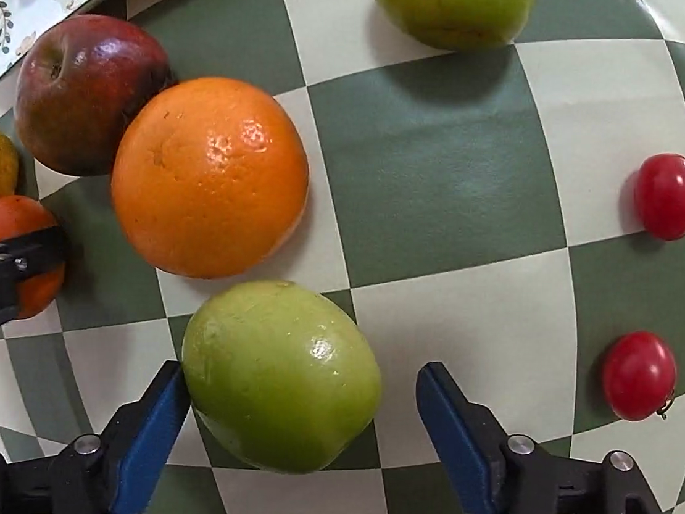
Question: If you reflected this image in a mirror held along its side edge, would the reflection show the red apple seen at column 90, row 72 to the right or left of the green apple seen at column 282, row 376?
Answer: right

Question: Suppose the red apple seen at column 90, row 72 and a cup placed at the exact middle of the image trade positions. Which way does the red apple seen at column 90, row 72 travel, right or left?
Answer: right

